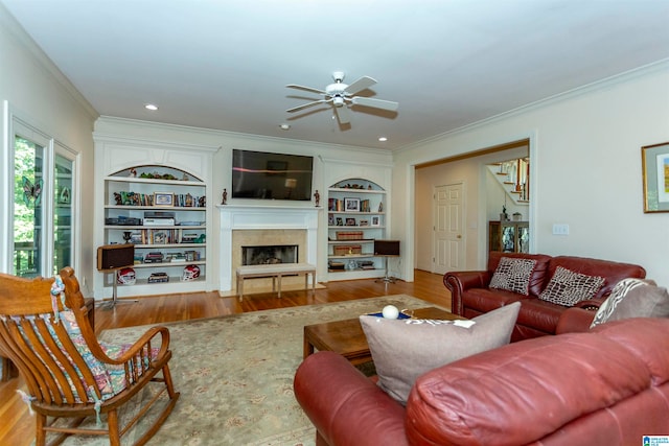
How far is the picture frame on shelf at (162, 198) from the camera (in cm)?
497.3
